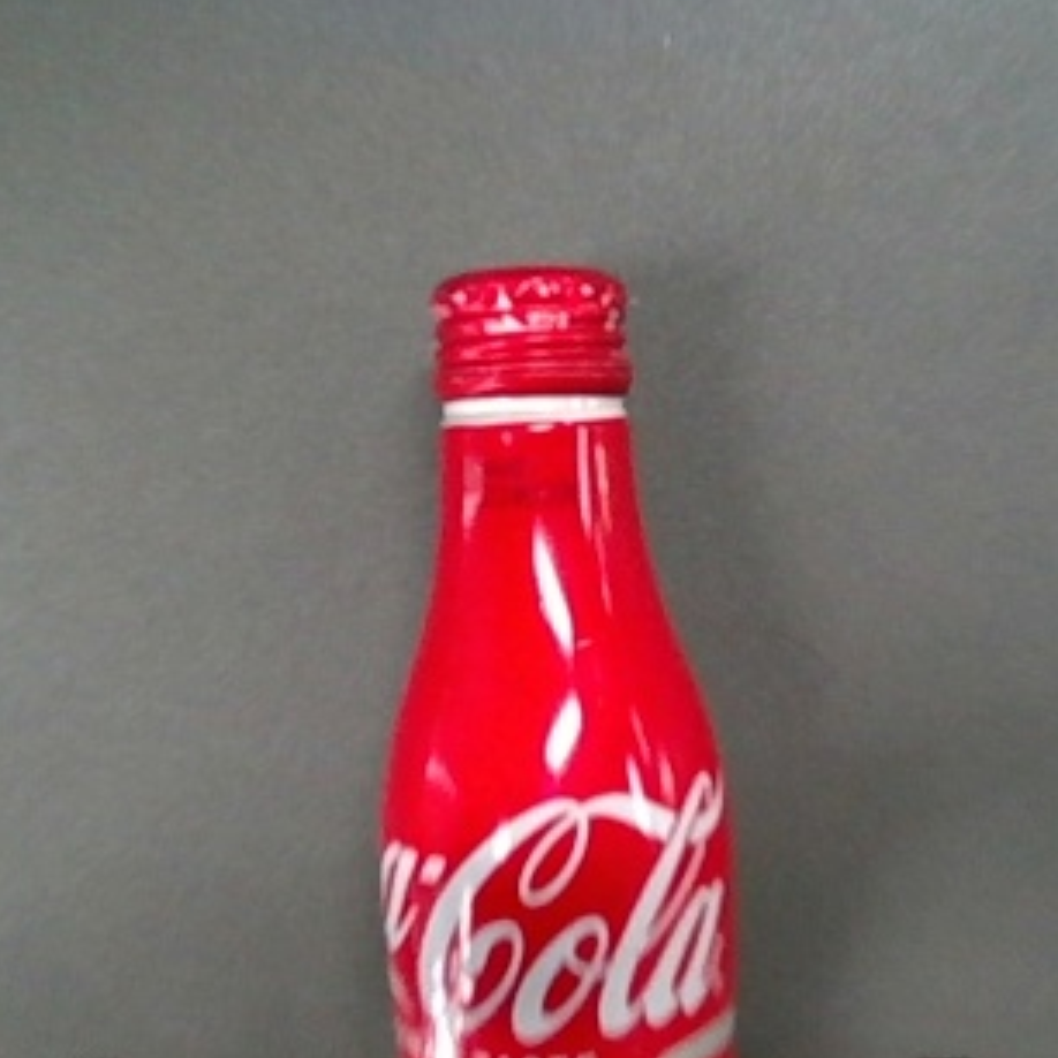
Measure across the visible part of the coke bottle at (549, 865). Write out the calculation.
True size ≈ 4.6 cm
Edge pixels: (383, 872), (735, 858)
Size in pixels = sqrt((735 - 383)^2 + (872 - 858)^2) = 352 px
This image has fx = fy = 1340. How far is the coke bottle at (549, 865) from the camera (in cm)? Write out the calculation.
Distance = focal length * true size / size in pixels = 1340 * 4.6 / 352 = 17.5 cm
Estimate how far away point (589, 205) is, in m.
0.208
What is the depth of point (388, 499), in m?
0.213
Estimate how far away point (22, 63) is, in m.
0.207
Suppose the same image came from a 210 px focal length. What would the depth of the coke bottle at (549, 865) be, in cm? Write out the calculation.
Distance = focal length * true size / size in pixels = 210 * 4.6 / 352 = 2.7 cm
